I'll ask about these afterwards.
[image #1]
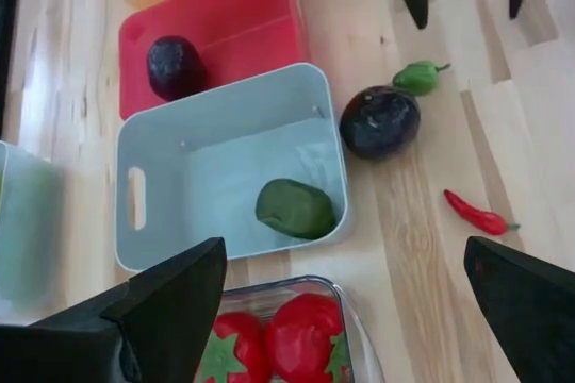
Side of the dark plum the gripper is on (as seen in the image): left
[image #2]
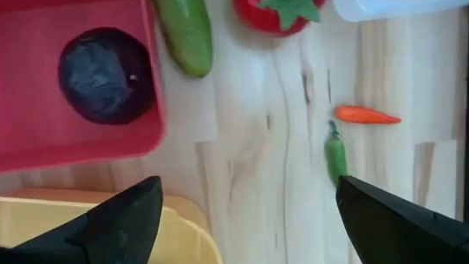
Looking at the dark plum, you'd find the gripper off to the right in this shot.
